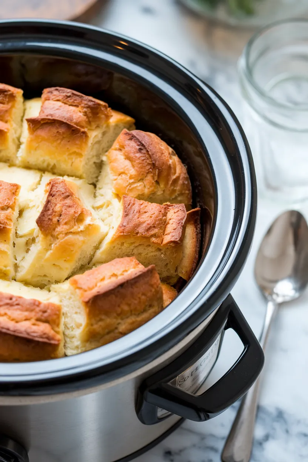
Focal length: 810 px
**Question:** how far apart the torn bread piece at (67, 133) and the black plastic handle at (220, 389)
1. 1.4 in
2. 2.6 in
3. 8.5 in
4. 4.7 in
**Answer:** 3

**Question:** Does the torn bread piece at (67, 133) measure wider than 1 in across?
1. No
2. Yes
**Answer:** 2

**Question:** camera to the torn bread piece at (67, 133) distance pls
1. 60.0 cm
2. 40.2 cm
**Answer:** 1

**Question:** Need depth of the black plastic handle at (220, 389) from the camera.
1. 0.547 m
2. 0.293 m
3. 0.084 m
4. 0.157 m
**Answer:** 1

